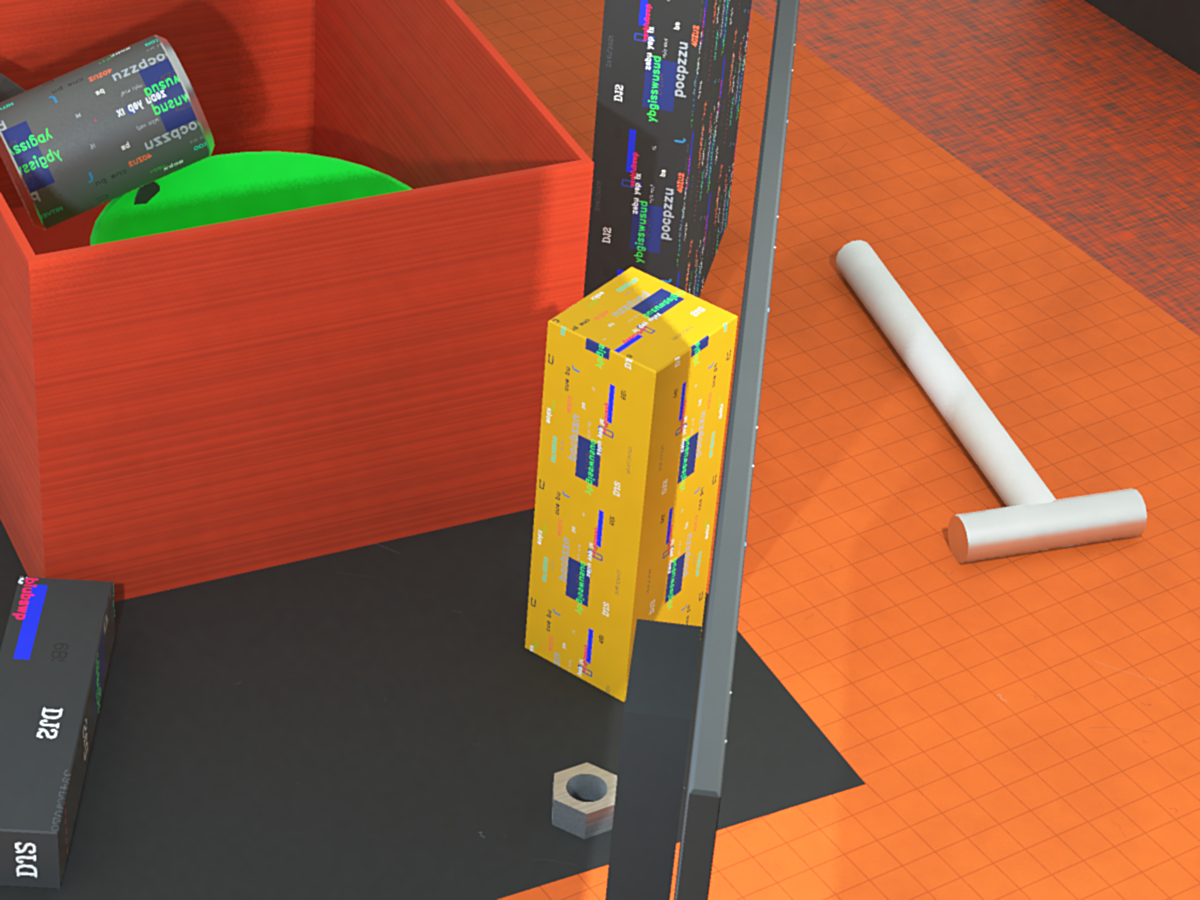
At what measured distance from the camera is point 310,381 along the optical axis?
152.2 cm

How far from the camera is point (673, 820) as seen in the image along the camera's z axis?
1109 mm

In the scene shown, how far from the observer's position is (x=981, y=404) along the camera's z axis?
1712 mm

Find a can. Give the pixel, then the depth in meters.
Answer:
[102, 131], 1.606 meters

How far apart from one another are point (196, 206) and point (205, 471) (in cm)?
23.9

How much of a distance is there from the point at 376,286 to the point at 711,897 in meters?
0.358

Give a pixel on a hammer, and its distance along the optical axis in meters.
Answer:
(985, 439), 1.686 meters

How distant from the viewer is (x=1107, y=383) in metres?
1.784

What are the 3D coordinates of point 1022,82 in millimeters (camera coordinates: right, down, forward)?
(585, -509, 4054)

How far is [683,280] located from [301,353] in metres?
0.310

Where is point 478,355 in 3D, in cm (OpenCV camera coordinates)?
(-6.5, -5.0, 156.1)

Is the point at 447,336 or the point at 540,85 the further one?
the point at 540,85

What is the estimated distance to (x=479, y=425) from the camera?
1.589 m

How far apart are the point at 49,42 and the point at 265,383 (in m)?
0.395

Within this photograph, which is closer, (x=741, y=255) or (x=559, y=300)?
(x=559, y=300)

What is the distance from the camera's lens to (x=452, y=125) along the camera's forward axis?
1.683 m

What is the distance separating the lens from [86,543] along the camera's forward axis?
4.984 ft

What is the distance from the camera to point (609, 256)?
1.703 metres

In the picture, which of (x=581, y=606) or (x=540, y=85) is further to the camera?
(x=540, y=85)
